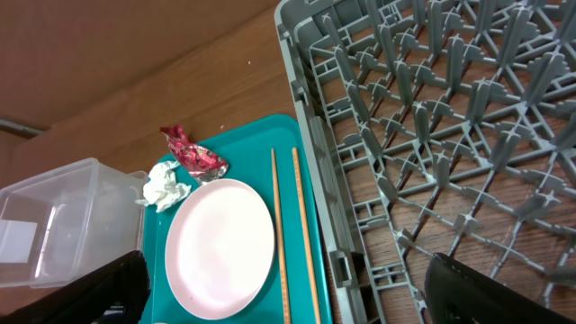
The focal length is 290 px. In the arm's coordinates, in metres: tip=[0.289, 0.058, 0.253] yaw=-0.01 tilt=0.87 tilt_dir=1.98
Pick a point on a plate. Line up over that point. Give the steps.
Plate: pixel (220, 247)
Spot straight below the gripper: (389, 268)
Offset right in the picture ≈ -0.229 m
Offset up in the picture ≈ 0.025 m
Picture right, in the arm's axes = (cos(yaw), sin(yaw)) = (cos(-0.01), sin(-0.01)) = (1.000, -0.010)
Picture up, in the arm's axes = (-sin(yaw), cos(yaw)) = (0.010, 1.000)
Move = offset right × picture right + offset up × picture up = -0.229 × (1.000, -0.010) + 0.025 × (0.010, 1.000) = (-0.229, 0.027) m
New position = tip + move = (0.289, 0.058) + (-0.229, 0.027) = (0.060, 0.085) m
Distance to move = √((-0.229)² + 0.027²) = 0.231 m
Lined up before moving (within 0.02 m)? 0.231 ≥ 0.02, so no
